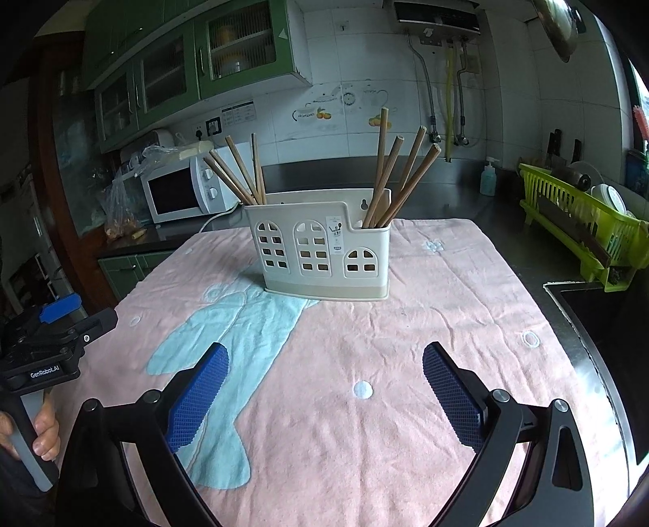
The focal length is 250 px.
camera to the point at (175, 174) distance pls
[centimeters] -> 79.8
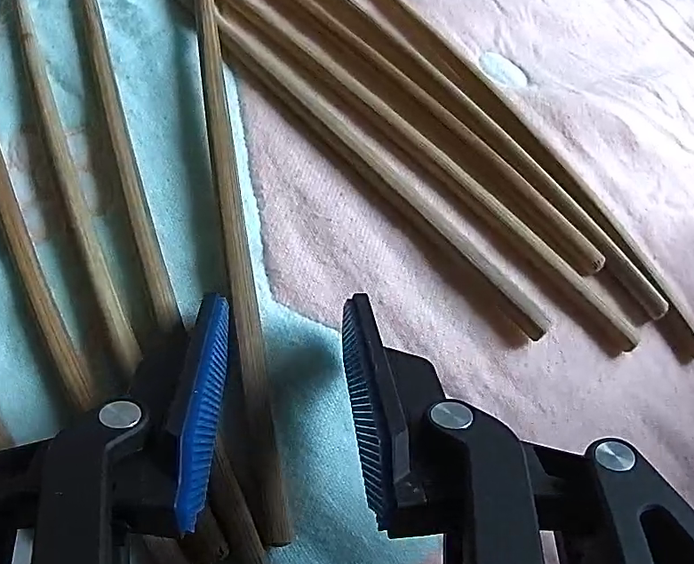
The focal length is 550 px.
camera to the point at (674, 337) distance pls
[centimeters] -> 16.2
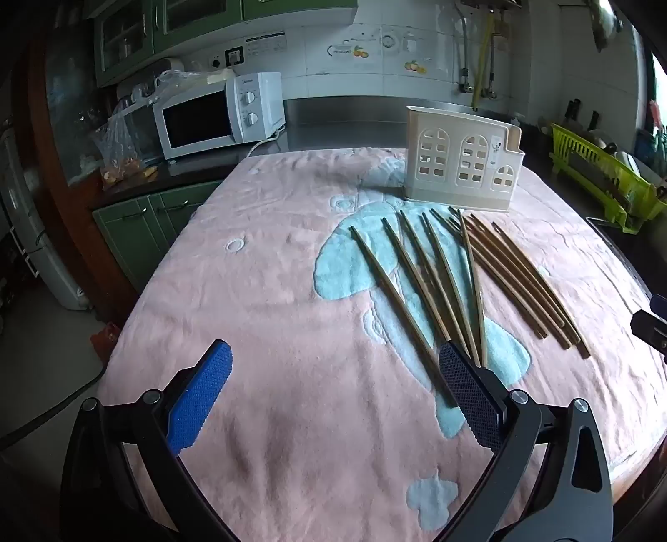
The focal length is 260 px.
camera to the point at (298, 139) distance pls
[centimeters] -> 76.2
